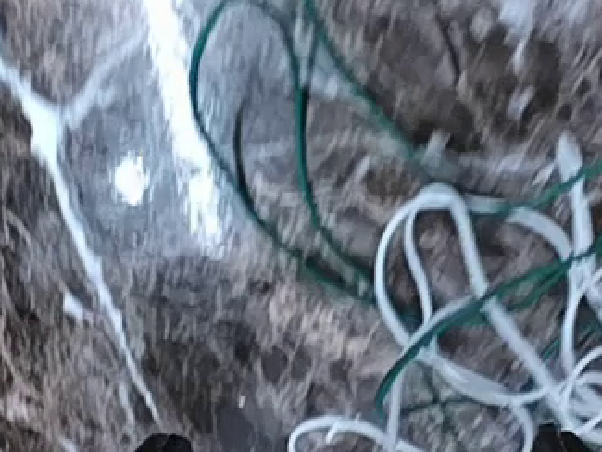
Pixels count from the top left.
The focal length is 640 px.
Query: Which is the more distant of the point at <291, 225> and the point at <489, 43>? Format: JSON
Result: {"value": "point at <291, 225>"}
Query: What is the Euclidean distance between the point at <126, 119> and the point at <276, 89> (cm)? Format: JSON
Result: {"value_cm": 4.3}
Query: What's the depth to the point at <276, 89> (cm)? Format: JSON
Result: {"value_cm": 15.4}
Query: I'd like the distance from the camera to the point at <126, 119>. In cm, please. Format: JSON
Result: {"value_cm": 16.6}
Query: Work out how far the point at <489, 43> is from the point at <488, 276>. In cm, please. Format: JSON
Result: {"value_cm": 6.0}
